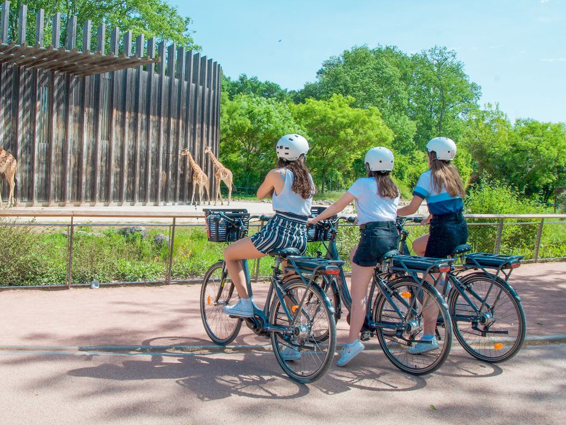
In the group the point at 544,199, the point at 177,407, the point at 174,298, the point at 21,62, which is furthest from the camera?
the point at 544,199

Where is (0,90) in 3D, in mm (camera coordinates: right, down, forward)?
(-8339, -3594, 17874)

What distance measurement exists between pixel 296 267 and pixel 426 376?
1.40 m

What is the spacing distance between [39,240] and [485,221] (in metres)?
8.59

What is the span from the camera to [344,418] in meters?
3.93

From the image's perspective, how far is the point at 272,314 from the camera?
193 inches

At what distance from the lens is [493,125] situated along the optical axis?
40.8 metres

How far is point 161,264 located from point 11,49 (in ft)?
32.9

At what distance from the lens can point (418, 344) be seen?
16.9ft

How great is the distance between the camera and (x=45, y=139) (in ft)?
63.3

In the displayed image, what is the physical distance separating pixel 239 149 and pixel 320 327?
33594 mm

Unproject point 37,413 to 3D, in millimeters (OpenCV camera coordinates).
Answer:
(-1563, 1275, 3825)

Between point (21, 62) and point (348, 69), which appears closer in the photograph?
point (21, 62)

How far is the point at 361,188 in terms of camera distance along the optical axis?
5026 millimetres

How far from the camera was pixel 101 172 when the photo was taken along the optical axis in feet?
69.3

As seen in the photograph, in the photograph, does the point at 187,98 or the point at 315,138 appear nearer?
the point at 187,98

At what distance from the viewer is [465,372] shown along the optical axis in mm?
5020

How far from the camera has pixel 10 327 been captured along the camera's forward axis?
6.05 m

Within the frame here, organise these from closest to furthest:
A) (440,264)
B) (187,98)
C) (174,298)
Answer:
(440,264) → (174,298) → (187,98)

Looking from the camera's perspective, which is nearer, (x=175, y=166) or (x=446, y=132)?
(x=175, y=166)

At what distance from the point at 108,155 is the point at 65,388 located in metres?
17.9

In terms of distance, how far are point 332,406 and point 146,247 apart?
6629 millimetres

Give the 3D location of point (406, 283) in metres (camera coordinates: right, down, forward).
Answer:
(1.01, 0.58, 4.92)
